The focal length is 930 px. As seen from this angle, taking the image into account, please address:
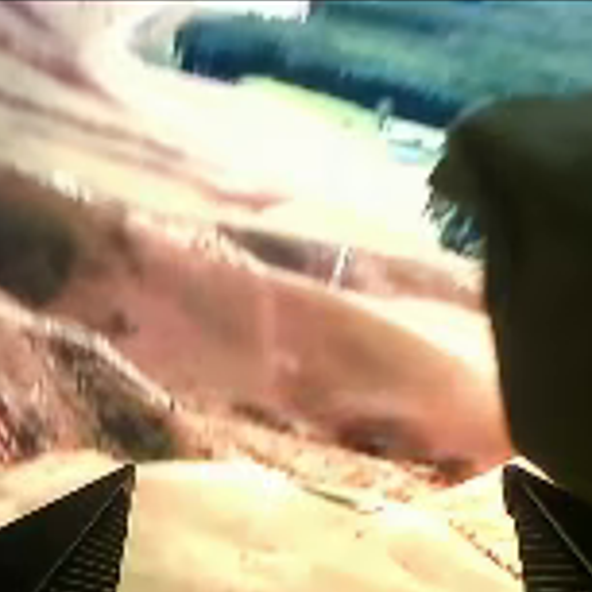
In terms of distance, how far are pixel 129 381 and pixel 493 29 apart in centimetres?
19.3

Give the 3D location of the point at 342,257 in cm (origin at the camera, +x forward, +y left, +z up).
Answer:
(35.2, -1.8, 1.5)

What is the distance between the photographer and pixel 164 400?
1.142ft

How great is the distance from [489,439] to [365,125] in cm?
12.8

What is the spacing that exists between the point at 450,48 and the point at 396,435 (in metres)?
0.150

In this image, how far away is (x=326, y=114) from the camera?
0.363m

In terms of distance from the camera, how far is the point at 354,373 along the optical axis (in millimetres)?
343

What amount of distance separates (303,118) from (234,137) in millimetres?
28

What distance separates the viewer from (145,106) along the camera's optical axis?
0.372 metres

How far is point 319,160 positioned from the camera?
360 millimetres

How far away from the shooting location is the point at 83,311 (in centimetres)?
35.7

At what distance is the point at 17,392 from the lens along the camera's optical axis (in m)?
0.355

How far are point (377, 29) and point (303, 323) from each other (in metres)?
0.119

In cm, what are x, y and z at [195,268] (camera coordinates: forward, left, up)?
(35.6, 3.8, 1.0)

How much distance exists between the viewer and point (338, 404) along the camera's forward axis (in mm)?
342

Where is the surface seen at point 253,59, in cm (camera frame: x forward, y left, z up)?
(37.1, 1.7, 9.3)

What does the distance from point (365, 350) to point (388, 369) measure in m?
0.011

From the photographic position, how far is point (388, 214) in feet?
1.157
